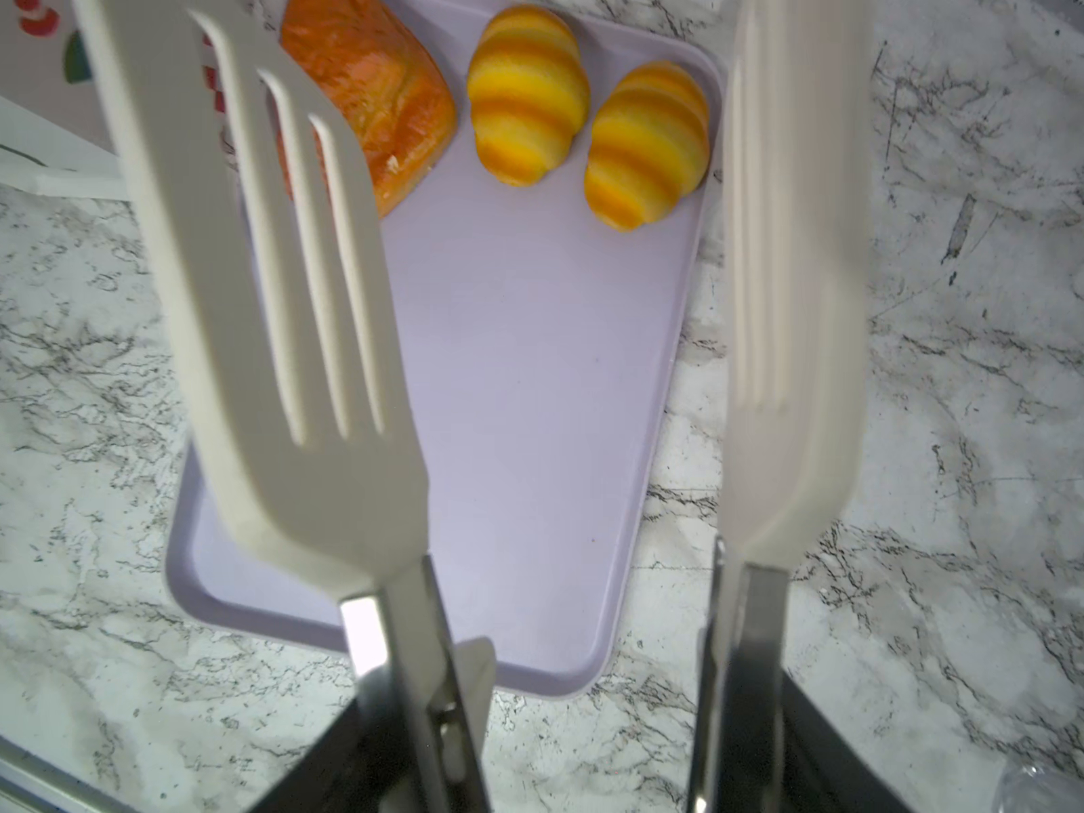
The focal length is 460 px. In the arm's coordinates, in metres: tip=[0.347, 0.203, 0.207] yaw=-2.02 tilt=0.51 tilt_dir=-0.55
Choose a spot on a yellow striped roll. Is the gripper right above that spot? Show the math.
Yellow striped roll: pixel (528, 86)
Spot straight below the gripper: (563, 490)
Gap right in the picture ≈ -0.017 m
Gap up in the picture ≈ 0.206 m
Picture right, in the arm's axes = (cos(yaw), sin(yaw)) = (cos(-2.02), sin(-2.02)) = (-0.434, -0.901)
Picture up, in the arm's axes = (-sin(yaw), cos(yaw)) = (0.901, -0.434)
Move = gap right · picture right + gap up · picture up = -0.017 · (-0.434, -0.901) + 0.206 · (0.901, -0.434) = (0.193, -0.074) m
Target = tip + move = (0.347, 0.203) + (0.193, -0.074) = (0.540, 0.129) m
Distance to move = √(0.193² + (-0.074)²) = 0.207 m
Lined up (within 0.02 m)? 0.207 ≥ 0.02, so no
